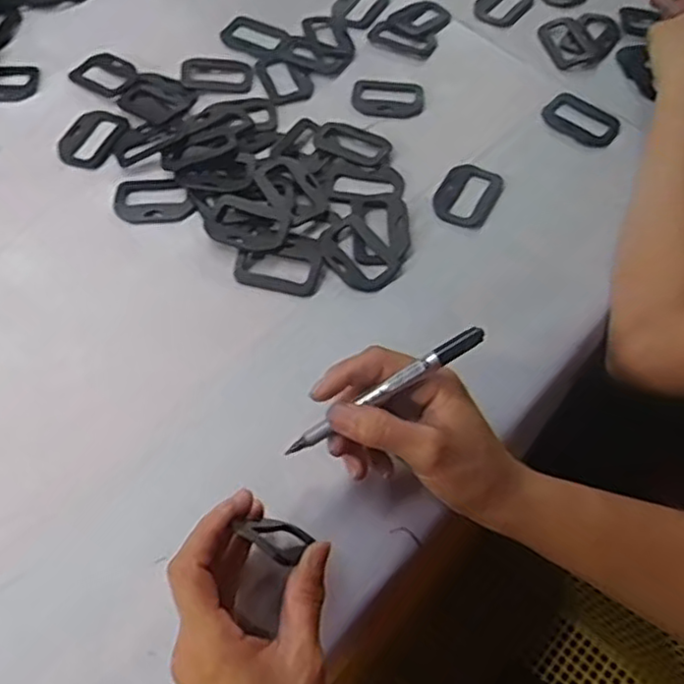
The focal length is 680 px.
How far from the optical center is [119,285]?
1.589ft

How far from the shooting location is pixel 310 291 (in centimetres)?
48.3

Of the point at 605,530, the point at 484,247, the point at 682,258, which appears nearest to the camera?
the point at 605,530

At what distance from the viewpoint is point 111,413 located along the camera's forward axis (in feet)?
1.440

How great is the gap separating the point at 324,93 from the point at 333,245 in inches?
6.80

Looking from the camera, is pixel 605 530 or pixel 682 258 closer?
pixel 605 530

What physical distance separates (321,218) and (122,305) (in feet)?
0.521

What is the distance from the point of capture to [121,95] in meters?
0.579

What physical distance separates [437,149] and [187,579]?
393 mm

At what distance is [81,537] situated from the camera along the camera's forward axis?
0.400 metres

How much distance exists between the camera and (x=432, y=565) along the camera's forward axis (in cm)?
53.5

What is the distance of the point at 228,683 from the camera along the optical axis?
0.299 m

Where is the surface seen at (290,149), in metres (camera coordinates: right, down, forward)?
(-0.042, -0.156, 0.552)

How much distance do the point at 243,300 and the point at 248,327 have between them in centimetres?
2.3

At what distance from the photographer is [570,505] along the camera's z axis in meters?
0.369

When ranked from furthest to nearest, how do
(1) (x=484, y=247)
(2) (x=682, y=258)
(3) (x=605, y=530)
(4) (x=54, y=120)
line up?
(4) (x=54, y=120) → (1) (x=484, y=247) → (2) (x=682, y=258) → (3) (x=605, y=530)

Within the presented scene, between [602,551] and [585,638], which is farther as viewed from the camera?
[585,638]

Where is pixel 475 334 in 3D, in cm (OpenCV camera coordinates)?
(7.0, -0.4, 35.6)

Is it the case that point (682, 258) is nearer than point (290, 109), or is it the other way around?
point (682, 258)

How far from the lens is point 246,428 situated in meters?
0.430

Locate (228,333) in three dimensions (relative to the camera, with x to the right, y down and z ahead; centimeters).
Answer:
(-7.8, -0.6, 46.6)

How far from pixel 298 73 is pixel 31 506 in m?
0.416

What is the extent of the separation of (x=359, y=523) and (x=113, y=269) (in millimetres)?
253
